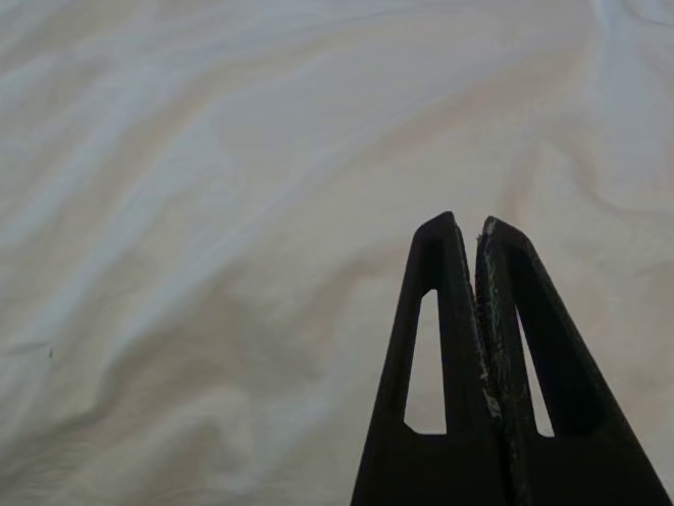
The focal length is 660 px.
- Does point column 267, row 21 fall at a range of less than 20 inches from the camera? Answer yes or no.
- Yes.
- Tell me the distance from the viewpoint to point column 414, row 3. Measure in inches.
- 16.4 inches.
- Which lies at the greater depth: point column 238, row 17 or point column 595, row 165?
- Point column 238, row 17.
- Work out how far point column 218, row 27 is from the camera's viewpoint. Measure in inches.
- 16.4 inches.
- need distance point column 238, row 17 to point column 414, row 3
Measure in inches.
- 4.3 inches.
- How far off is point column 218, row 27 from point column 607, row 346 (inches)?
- 11.7 inches.
